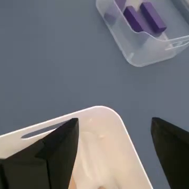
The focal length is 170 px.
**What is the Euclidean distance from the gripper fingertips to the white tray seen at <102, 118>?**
81 mm

